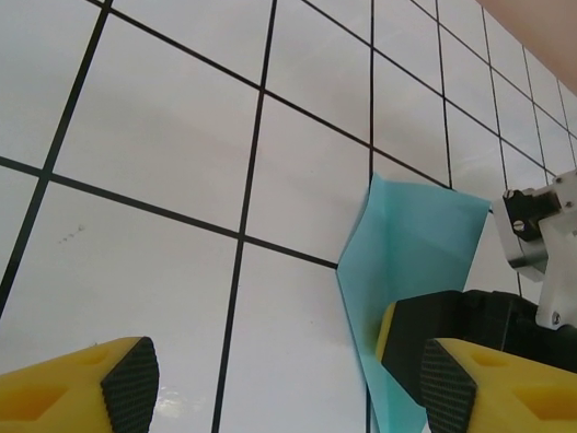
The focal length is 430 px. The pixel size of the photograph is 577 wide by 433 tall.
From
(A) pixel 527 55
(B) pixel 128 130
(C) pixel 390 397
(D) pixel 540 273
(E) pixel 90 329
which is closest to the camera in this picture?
(E) pixel 90 329

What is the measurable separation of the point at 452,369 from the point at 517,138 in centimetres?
49.4

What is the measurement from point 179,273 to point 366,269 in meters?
0.130

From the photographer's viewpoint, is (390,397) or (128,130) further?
(390,397)

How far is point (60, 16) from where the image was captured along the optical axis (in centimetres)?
20.6

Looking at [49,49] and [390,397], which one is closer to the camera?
[49,49]

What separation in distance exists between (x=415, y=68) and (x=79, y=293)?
1.134 feet

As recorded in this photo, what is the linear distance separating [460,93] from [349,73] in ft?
0.546

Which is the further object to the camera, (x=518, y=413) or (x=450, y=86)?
(x=450, y=86)

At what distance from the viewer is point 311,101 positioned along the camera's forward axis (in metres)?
0.300

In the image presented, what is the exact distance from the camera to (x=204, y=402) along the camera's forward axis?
201 millimetres

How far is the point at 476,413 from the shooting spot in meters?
0.072

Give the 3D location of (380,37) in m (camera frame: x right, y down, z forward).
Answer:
(0.081, -0.158, 0.376)

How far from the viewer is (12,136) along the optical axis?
0.180 meters

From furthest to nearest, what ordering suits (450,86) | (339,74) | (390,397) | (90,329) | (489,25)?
(489,25)
(450,86)
(339,74)
(390,397)
(90,329)

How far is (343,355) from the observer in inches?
10.16

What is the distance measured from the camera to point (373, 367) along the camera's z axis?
0.883 feet

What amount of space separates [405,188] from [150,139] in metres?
0.189

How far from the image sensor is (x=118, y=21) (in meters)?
0.225

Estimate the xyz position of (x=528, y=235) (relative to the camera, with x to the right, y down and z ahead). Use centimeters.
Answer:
(12.2, 1.0, 22.1)

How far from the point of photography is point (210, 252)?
0.223 m

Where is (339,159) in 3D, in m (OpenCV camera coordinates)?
(0.036, -0.040, 0.302)

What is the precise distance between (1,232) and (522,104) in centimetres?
56.8
